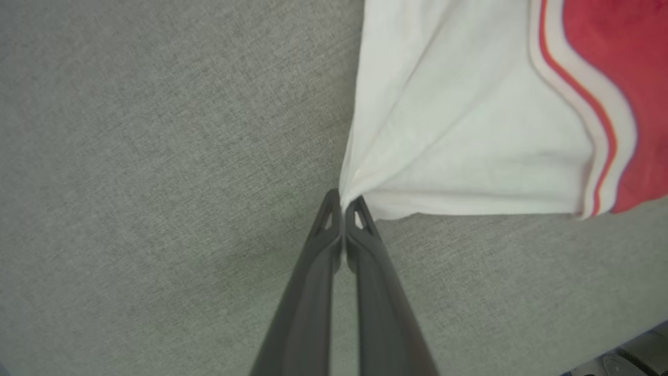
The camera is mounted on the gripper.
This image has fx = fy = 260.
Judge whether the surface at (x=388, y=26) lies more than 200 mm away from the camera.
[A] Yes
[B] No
B
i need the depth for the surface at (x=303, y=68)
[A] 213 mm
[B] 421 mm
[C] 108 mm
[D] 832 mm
C
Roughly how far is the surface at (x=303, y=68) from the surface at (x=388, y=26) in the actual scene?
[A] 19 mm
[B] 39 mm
B
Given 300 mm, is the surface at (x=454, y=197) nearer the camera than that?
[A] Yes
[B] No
A
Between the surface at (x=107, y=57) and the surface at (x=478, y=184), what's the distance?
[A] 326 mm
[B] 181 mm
B
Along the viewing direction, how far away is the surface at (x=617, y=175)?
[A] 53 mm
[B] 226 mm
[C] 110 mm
C
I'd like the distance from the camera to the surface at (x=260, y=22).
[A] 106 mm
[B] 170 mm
A
